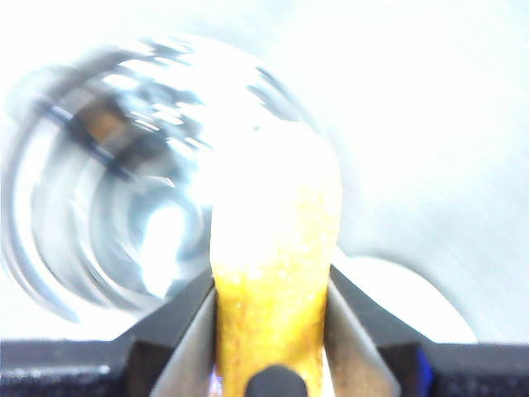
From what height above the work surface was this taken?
The camera is at 40.1 cm.
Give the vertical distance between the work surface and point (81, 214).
Its height is 5.0 cm.
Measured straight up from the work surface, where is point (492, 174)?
Its height is 0.0 cm.
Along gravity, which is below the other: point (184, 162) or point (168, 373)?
It's point (184, 162).
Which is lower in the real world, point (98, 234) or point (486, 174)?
Point (486, 174) is lower.
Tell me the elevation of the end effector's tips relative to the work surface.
The tips are 26.5 cm up.
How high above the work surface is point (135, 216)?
It's 3.6 cm up.
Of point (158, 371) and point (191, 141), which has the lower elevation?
Point (191, 141) is lower.
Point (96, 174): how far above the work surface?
Its height is 5.6 cm.
